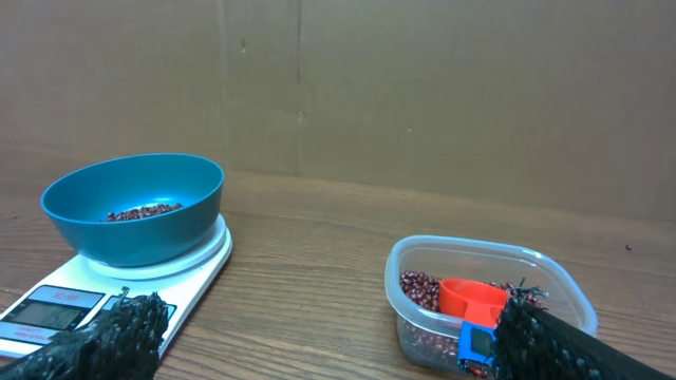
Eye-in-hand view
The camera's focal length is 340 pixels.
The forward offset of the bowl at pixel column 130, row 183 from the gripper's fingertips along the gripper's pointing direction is 30.8 centimetres.
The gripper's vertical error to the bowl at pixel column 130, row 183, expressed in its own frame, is 9.6 centimetres down.
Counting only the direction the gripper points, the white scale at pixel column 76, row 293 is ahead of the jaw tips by 17.5 centimetres.
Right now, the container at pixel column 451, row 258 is 27.5 centimetres from the gripper tips.
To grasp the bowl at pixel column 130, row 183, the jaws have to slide left.
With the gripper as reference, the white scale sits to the left.
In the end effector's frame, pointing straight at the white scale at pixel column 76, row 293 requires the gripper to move down.
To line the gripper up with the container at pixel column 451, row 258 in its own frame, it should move 11.5 centimetres to the right and 13.4 centimetres down.
